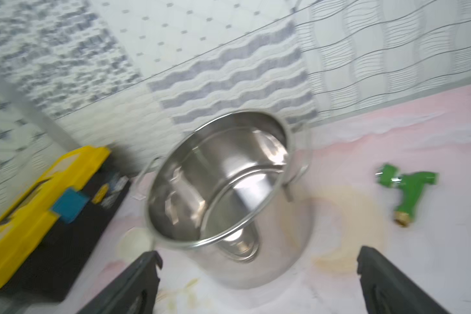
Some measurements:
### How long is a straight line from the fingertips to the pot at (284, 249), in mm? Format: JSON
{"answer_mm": 259}

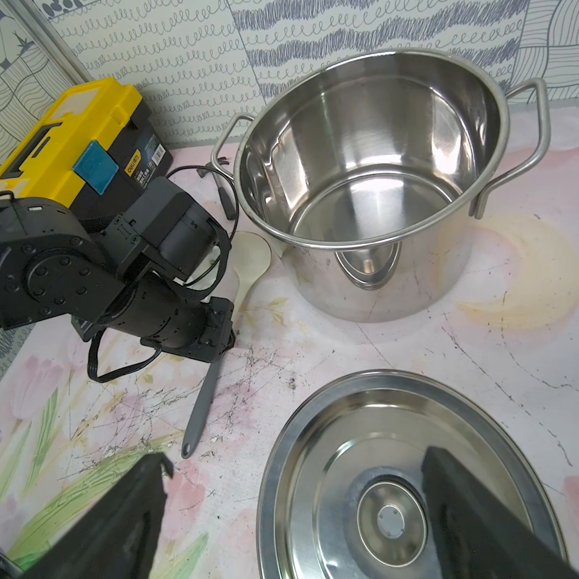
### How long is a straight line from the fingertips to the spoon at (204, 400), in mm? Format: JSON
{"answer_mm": 349}

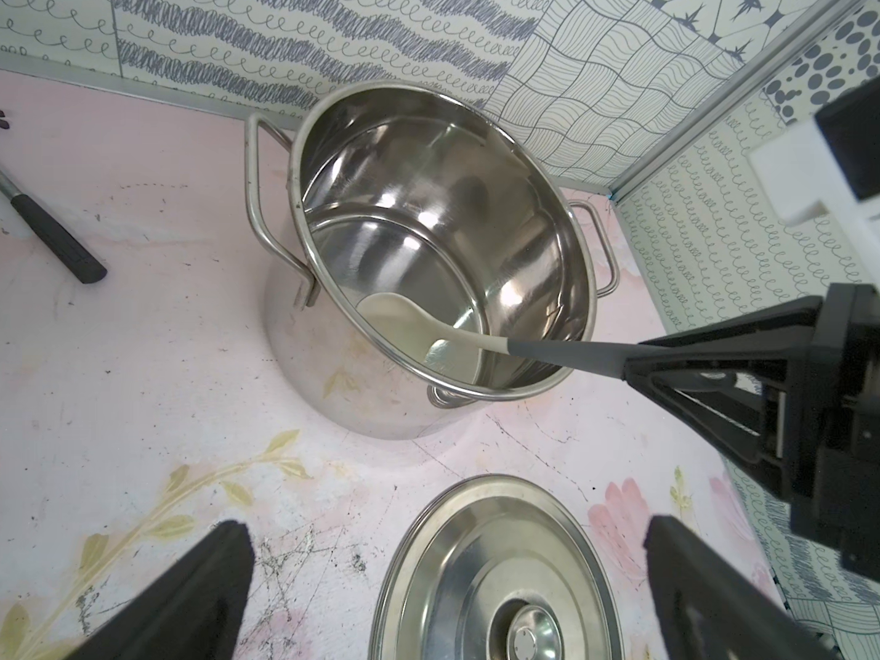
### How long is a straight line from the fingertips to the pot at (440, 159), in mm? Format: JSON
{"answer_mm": 384}

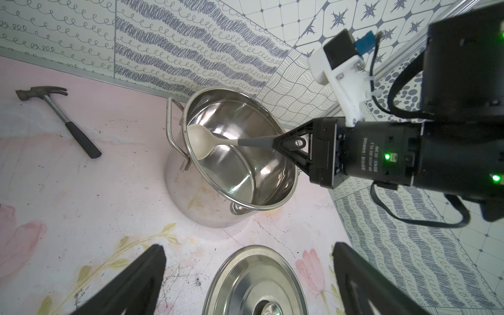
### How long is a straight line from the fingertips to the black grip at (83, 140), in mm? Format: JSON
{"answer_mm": 401}

